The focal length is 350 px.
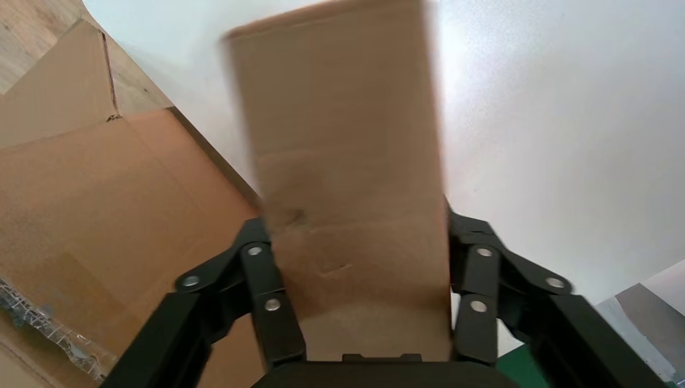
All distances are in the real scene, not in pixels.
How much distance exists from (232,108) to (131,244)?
165 mm

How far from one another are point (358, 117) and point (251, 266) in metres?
0.059

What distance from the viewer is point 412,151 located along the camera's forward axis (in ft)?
0.328

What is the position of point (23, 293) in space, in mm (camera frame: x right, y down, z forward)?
(-162, 48, 176)

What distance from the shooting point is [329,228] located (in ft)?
0.363

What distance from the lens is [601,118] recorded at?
321 mm

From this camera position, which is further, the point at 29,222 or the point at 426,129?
the point at 29,222

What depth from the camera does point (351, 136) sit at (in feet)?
0.327

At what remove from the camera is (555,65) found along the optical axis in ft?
1.002

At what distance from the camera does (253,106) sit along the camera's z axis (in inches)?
3.91

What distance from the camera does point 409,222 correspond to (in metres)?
0.108

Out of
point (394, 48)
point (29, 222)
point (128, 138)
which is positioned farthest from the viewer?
point (128, 138)

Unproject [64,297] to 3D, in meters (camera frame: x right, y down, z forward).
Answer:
(-0.152, 0.054, 0.190)

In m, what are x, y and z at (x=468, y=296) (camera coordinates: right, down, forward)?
(0.036, 0.028, 0.101)

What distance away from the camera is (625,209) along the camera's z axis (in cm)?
35.5

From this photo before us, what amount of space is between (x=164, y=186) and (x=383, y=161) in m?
0.259

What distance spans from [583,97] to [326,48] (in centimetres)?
31.9

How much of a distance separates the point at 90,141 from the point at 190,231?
100 mm

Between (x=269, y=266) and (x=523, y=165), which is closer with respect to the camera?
(x=269, y=266)

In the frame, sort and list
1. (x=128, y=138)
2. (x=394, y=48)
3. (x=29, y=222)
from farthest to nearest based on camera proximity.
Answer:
(x=128, y=138) → (x=29, y=222) → (x=394, y=48)

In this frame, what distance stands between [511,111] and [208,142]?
11.96 inches

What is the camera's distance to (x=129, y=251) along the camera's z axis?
240 mm

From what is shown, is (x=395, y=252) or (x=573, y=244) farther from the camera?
(x=573, y=244)
